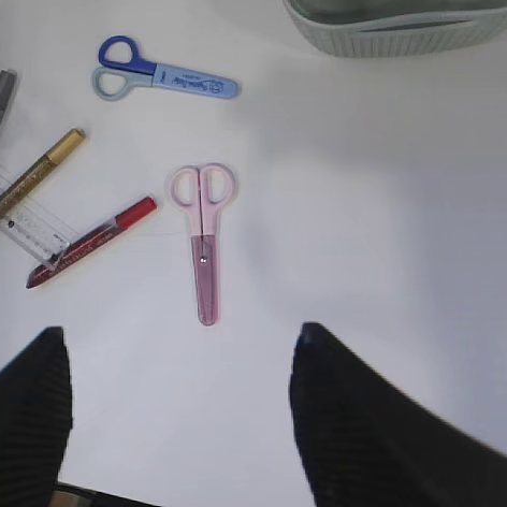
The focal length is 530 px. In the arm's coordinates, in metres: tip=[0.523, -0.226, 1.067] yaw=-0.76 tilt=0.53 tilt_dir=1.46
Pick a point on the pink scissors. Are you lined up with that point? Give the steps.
Pink scissors: at (203, 206)
Going straight down, the gripper lands at: (297, 258)
Error right in the picture ~ -0.070 m
Error up in the picture ~ 0.038 m
Picture right, in the arm's axes = (cos(yaw), sin(yaw)) = (cos(-0.76), sin(-0.76)) = (0.725, -0.689)
Picture up, in the arm's axes = (-sin(yaw), cos(yaw)) = (0.689, 0.725)
Move = error right * picture right + error up * picture up = -0.070 * (0.725, -0.689) + 0.038 * (0.689, 0.725) = (-0.025, 0.076) m
Goal = tip + move = (0.523, -0.226) + (-0.025, 0.076) = (0.498, -0.150) m
Length of the move = sqrt((-0.025)**2 + 0.076**2) = 0.080 m
Lined up (within 0.02 m)? 0.080 >= 0.02, so no
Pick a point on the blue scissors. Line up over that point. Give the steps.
Blue scissors: at (141, 72)
Going straight down, the gripper lands at: (297, 258)
Error right in the picture ~ -0.124 m
Error up in the picture ~ 0.148 m
Picture right, in the arm's axes = (cos(yaw), sin(yaw)) = (cos(-0.76), sin(-0.76)) = (0.725, -0.689)
Picture up, in the arm's axes = (-sin(yaw), cos(yaw)) = (0.689, 0.725)
Move = error right * picture right + error up * picture up = -0.124 * (0.725, -0.689) + 0.148 * (0.689, 0.725) = (0.012, 0.193) m
Goal = tip + move = (0.523, -0.226) + (0.012, 0.193) = (0.535, -0.033) m
Length of the move = sqrt(0.012**2 + 0.193**2) = 0.193 m
Lined up to begin with (within 0.02 m)? 0.193 >= 0.02, so no
